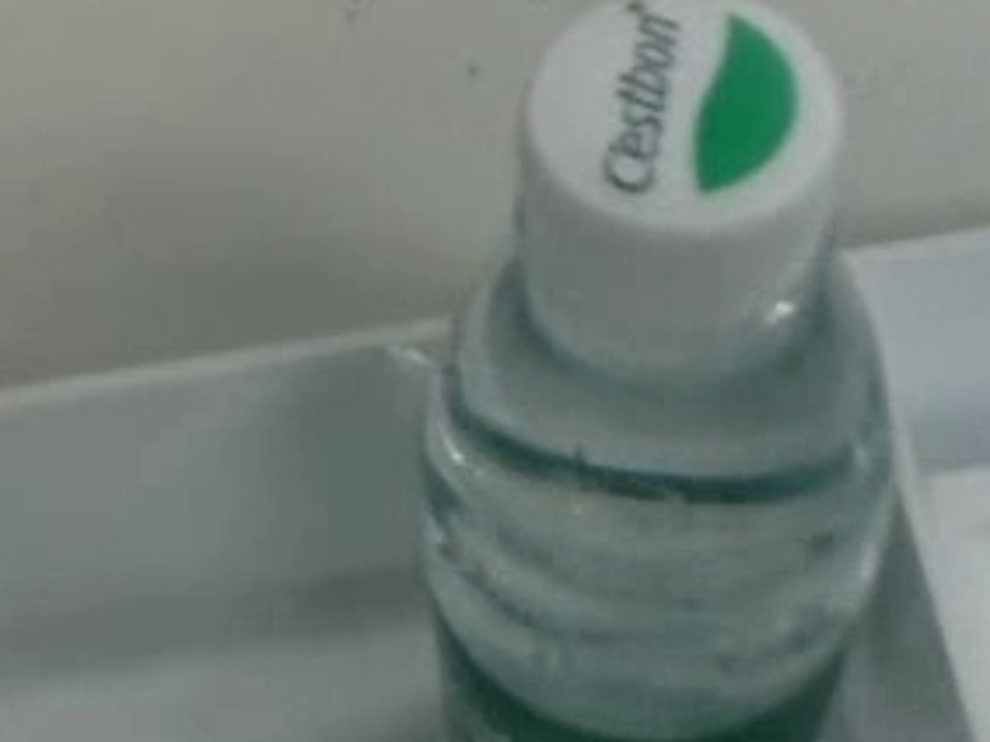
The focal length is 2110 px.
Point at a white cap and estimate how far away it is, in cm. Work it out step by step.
Position in the image: (687, 106)
Edges: (522, 178), (834, 178)
Span in pixels = 834 - 522 = 312 px
True span: about 3.1 cm
Depth = focal length * true span / span in pixels = 2110 * 3.1 / 312 = 21.0 cm
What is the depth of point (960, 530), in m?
0.324
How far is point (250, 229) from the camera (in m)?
0.450
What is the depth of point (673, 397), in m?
0.236
